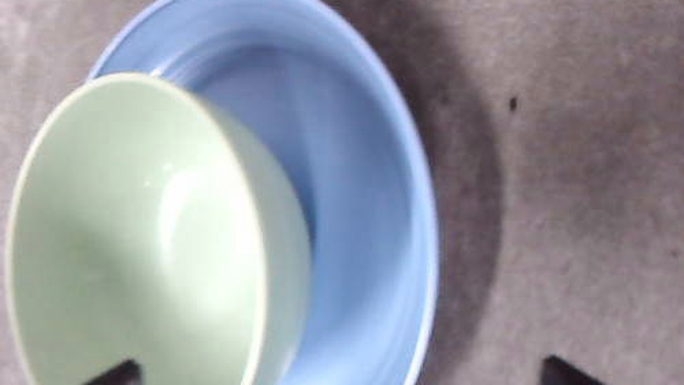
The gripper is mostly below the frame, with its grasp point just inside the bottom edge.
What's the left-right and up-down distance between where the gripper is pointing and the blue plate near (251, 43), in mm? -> Left by 36 millimeters, up by 52 millimeters
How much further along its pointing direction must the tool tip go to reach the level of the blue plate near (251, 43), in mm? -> 156 millimeters
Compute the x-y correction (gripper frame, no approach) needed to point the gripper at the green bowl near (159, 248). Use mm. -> Left by 81 millimeters, down by 35 millimeters
